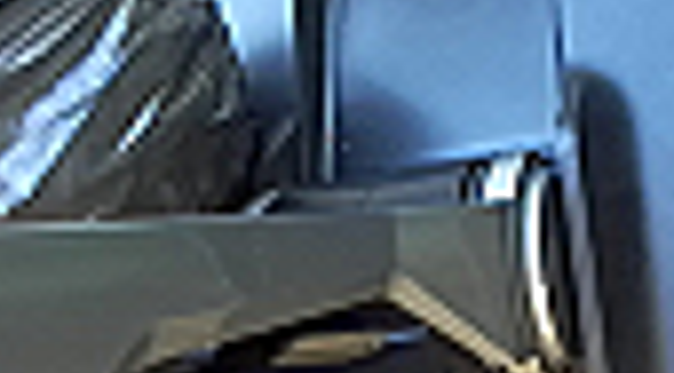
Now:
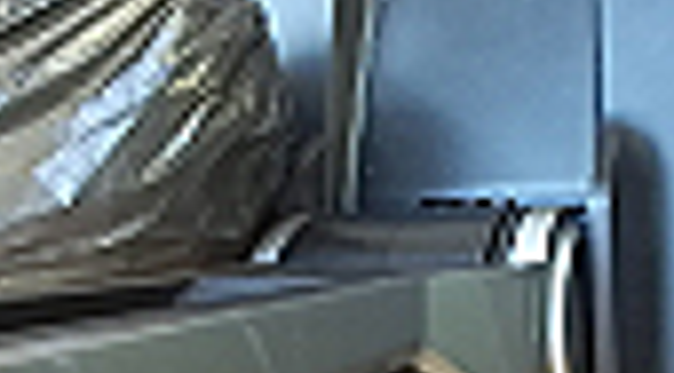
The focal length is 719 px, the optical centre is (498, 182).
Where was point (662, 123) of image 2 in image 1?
[623, 64]
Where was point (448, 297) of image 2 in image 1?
[417, 228]
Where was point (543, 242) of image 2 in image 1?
[511, 182]
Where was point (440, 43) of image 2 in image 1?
[402, 17]
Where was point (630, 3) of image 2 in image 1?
out of view
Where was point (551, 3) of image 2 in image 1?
out of view
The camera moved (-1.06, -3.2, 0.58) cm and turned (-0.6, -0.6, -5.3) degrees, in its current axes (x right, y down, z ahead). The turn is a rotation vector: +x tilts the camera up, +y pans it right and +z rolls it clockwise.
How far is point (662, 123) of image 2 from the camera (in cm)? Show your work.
In image 1: (623, 64)
Lens distortion: small
Without the rotation = (623, 64) rotated by (0.6, 0.6, 5.3) degrees = (642, 68)
Disparity in y = 68 - 123 = -55 px
Pixels from centre = 68 - 182 = -114 px
Depth = (focal length · move down - pixels from centre · move ahead) / disparity = (719 · (-3.2) - (-114) · 0.58) / (-55) = (-2300.8 - (-66.12)) / (-55) = -2234.68 / (-55) = 40.6 cm
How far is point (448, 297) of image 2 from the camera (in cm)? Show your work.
In image 1: (417, 228)
Lens distortion: small
Without the rotation = (417, 228) rotated by (0.6, 0.6, 5.3) degrees = (421, 213)
Disparity in y = 213 - 297 = -84 px
Pixels from centre = 213 - 182 = 31 px
Depth = (focal length · move down - pixels from centre · move ahead) / disparity = (719 · (-3.2) - 31 · 0.58) / (-84) = (-2300.8 - 17.98) / (-84) = -2318.78 / (-84) = 27.6 cm
